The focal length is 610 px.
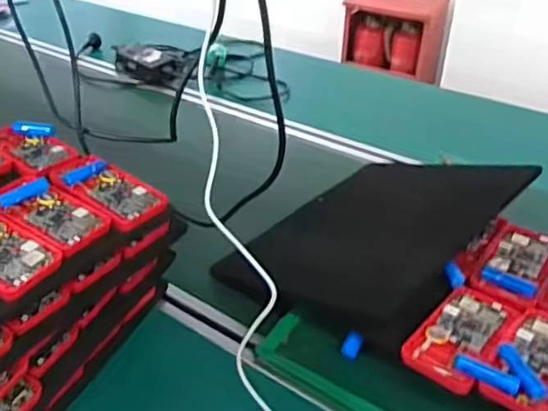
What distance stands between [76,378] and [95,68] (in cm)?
83.1

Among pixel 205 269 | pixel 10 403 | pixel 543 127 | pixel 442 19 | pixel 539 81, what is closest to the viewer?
pixel 10 403

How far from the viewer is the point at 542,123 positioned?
0.909m

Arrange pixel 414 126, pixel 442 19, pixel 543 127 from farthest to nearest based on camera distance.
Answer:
pixel 442 19, pixel 414 126, pixel 543 127

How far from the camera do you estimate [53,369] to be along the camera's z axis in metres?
0.562

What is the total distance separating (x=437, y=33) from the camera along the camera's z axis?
230.7 cm

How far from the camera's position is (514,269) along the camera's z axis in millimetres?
693

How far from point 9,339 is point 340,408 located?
31.2 cm

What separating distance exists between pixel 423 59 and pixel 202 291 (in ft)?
6.011

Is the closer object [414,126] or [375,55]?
[414,126]

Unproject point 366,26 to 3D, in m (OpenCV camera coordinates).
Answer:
(0.356, -0.703, 2.425)

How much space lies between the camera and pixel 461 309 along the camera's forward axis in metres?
0.645

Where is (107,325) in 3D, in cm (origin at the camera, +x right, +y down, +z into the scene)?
(-17.2, 12.4, 62.8)

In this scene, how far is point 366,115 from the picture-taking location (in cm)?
107.6

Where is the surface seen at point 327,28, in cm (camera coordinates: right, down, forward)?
(20.3, -68.5, 237.7)

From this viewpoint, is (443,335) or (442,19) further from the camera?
(442,19)

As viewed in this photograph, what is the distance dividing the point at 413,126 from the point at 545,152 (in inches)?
7.58

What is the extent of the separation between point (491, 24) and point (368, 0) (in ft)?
1.693

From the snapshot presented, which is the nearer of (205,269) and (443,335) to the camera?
(443,335)

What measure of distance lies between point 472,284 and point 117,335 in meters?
0.375

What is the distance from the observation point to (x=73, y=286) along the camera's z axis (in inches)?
21.64

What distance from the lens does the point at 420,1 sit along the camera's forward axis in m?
2.320

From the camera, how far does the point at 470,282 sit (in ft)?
2.226
